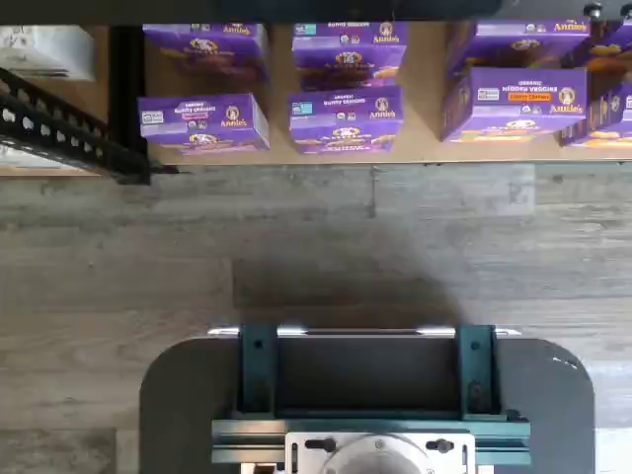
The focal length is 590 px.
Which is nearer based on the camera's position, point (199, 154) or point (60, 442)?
point (199, 154)

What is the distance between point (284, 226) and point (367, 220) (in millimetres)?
141

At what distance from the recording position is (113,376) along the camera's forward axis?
1.02m

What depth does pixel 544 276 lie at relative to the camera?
99.0 centimetres

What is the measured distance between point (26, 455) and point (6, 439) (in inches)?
1.71

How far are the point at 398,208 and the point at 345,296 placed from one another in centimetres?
17.3

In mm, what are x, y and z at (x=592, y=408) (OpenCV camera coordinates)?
(295, 177, 661)

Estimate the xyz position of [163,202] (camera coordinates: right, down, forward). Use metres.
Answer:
(-0.273, -0.076, 1.011)

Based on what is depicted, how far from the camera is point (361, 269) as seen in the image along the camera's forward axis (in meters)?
1.00

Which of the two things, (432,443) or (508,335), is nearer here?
(432,443)

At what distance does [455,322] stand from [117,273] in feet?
1.90

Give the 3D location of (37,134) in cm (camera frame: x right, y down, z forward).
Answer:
(-30.6, -12.0, 63.9)

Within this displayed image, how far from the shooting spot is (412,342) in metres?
0.67

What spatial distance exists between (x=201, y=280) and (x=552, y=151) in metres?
0.60

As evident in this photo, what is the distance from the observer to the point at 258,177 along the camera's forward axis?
1007 millimetres

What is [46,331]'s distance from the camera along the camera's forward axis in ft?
3.35

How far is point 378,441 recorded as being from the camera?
0.58 m

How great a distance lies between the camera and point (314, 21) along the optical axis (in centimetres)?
33.6

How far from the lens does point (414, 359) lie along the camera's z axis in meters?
0.66

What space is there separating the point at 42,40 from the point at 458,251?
686 millimetres

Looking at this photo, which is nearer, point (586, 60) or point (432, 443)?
point (432, 443)

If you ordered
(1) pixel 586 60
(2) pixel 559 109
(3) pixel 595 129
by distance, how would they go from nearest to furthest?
(2) pixel 559 109
(3) pixel 595 129
(1) pixel 586 60

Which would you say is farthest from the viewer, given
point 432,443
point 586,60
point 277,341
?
point 586,60
